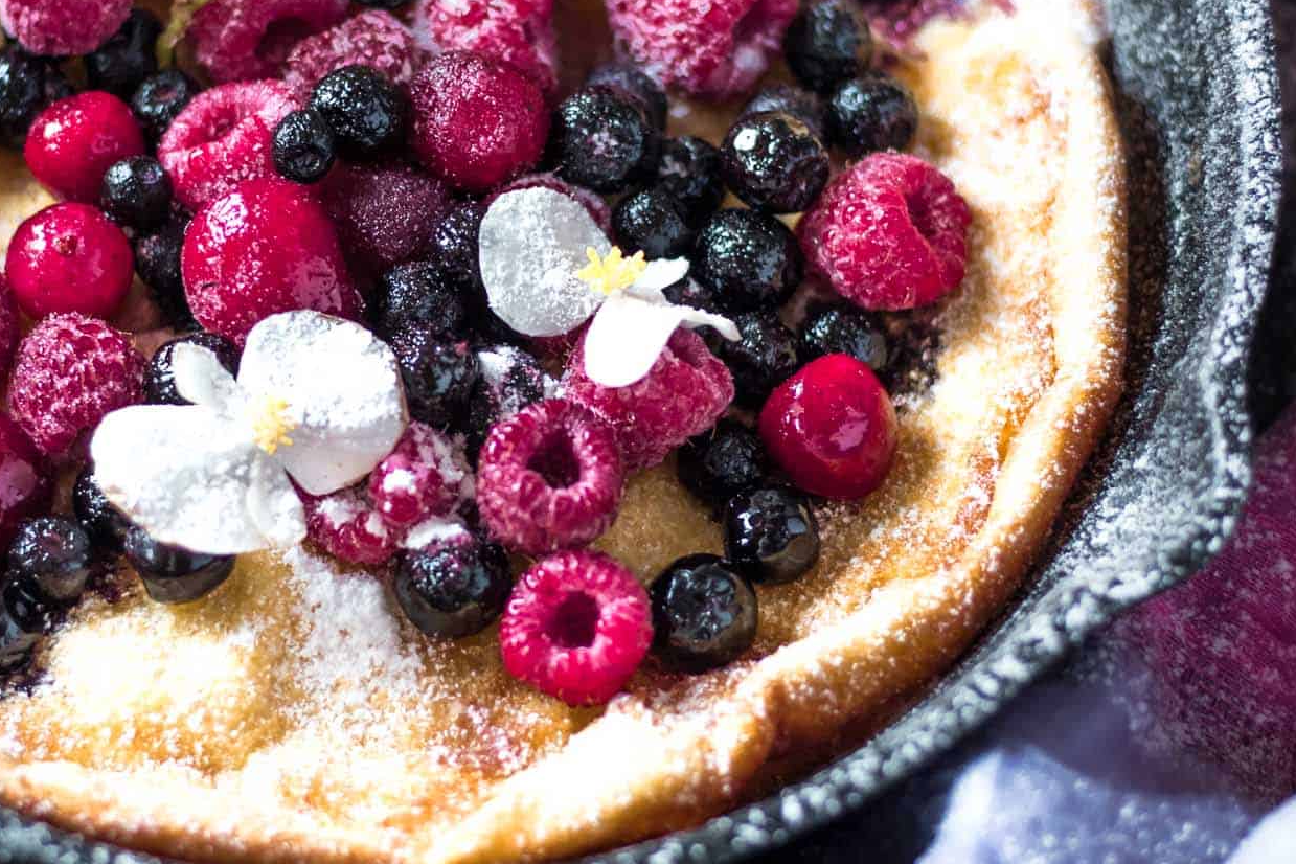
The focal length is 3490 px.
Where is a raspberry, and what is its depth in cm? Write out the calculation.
Position in the image: (704, 16)
Edges: (609, 16), (792, 16)
Apparent span = 792 - 609 = 183 px
Actual span ≈ 2.2 cm
Distance from the camera = focal length * actual span / apparent span = 3490 * 2.2 / 183 = 42.0 cm
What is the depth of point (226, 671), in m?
0.40
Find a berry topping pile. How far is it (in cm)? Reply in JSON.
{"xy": [403, 231], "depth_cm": 41.5}
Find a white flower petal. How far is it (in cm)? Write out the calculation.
Position in the image: (180, 474)
Edges: (99, 423), (263, 537)
Apparent span = sqrt((263 - 99)^2 + (537 - 423)^2) = 200 px
Actual span ≈ 2.3 cm
Distance from the camera = focal length * actual span / apparent span = 3490 * 2.3 / 200 = 40.1 cm
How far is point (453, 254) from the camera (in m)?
0.41
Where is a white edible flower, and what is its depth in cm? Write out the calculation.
Position in the image: (254, 434)
Edges: (114, 503), (394, 365)
Apparent span = sqrt((394 - 114)^2 + (503 - 365)^2) = 312 px
Actual span ≈ 3.6 cm
Distance from the camera = focal length * actual span / apparent span = 3490 * 3.6 / 312 = 40.3 cm
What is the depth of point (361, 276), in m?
0.42
